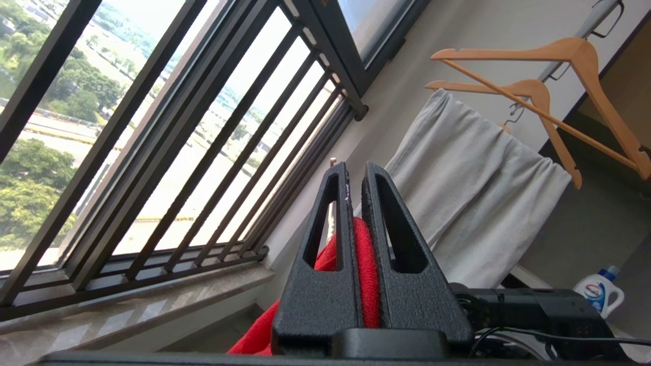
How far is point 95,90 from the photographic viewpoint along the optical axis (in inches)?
19.91

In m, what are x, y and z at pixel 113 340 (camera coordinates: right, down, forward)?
(-0.472, 0.341, 0.722)

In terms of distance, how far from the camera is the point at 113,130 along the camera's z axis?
534mm

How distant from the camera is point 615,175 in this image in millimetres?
1735

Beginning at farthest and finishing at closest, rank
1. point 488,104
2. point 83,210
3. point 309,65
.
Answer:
1. point 488,104
2. point 309,65
3. point 83,210

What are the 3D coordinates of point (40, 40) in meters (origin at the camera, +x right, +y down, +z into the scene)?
(-0.353, -0.180, 0.404)

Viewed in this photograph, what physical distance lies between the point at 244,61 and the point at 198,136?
202 millimetres

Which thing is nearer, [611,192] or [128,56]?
[128,56]

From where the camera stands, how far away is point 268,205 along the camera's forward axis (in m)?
1.28

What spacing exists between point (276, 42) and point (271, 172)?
458mm

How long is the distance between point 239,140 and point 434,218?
1.752 ft

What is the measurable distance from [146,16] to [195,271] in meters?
0.76

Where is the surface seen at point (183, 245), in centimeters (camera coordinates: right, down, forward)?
(-39.9, 16.6, 92.0)

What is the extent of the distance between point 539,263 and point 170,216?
1892mm

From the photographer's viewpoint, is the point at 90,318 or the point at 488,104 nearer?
the point at 90,318

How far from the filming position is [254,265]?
1433 millimetres

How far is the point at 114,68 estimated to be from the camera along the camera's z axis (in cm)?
50.7

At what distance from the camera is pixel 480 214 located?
0.79m

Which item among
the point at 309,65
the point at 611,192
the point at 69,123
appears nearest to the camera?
the point at 69,123

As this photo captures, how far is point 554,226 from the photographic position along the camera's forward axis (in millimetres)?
1791

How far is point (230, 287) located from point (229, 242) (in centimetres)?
16.1

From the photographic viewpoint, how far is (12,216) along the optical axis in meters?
0.53

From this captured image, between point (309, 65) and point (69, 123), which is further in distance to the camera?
point (309, 65)
